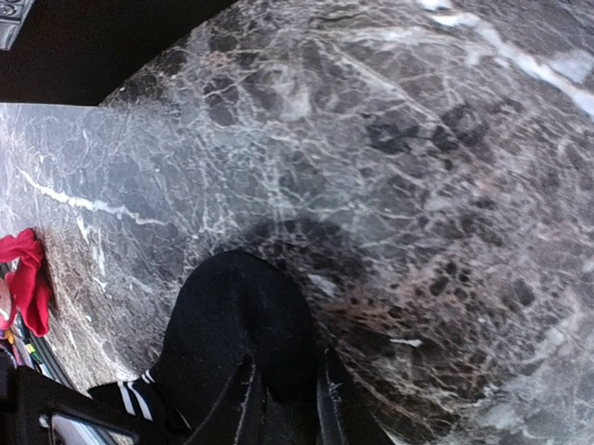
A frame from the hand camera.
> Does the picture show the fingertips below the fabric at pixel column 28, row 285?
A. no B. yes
B
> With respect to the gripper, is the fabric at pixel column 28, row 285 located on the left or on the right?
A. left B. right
A
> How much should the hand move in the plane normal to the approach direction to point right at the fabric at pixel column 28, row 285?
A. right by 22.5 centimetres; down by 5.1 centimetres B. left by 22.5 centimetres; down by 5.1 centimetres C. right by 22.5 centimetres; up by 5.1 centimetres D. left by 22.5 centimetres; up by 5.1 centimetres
B
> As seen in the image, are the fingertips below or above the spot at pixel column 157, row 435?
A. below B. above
B
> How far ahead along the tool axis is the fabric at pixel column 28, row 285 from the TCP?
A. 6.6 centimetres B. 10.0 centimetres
B
